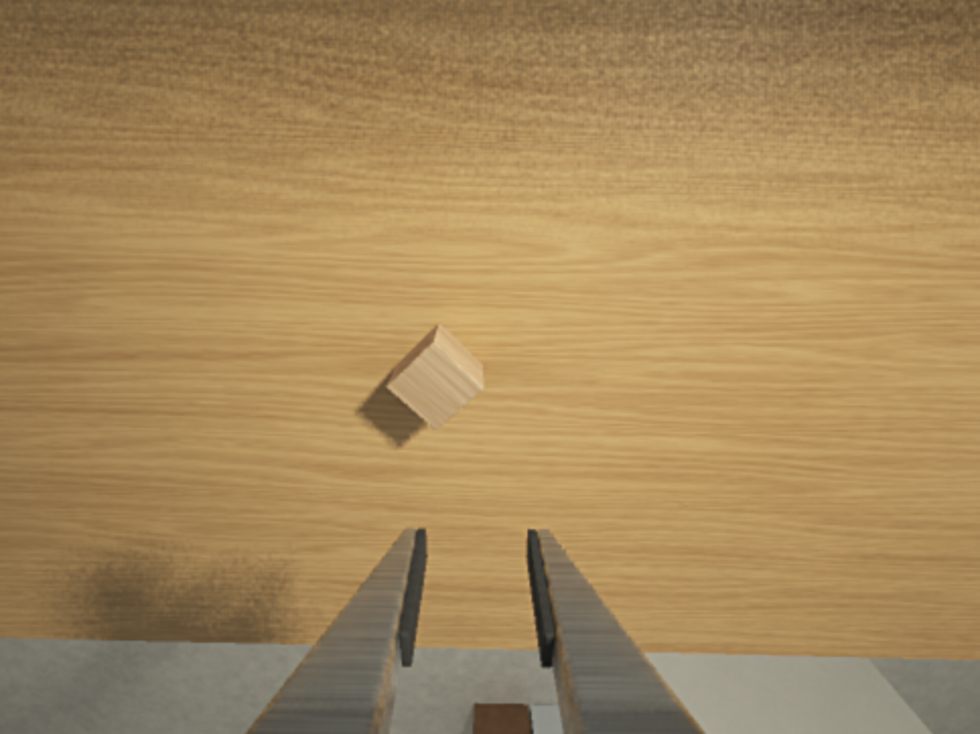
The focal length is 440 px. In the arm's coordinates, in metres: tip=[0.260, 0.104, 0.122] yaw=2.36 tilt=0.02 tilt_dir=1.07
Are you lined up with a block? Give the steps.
Block: pixel (437, 378)
Spot straight below the gripper: (475, 323)
Offset right in the picture ≈ -0.024 m
Offset up in the picture ≈ -0.023 m
Picture right, in the arm's axes = (cos(yaw), sin(yaw)) = (cos(2.36), sin(2.36)) = (-0.710, 0.704)
Picture up, in the arm's axes = (-sin(yaw), cos(yaw)) = (-0.704, -0.710)
Move = offset right * picture right + offset up * picture up = -0.024 * (-0.710, 0.704) + (-0.023) * (-0.704, -0.710) = (0.033, -0.001) m
New position = tip + move = (0.260, 0.104) + (0.033, -0.001) = (0.293, 0.103) m
Distance to move = sqrt(0.033^2 + (-0.001)^2) = 0.033 m
Lined up (within 0.02 m)? 0.033 >= 0.02, so no
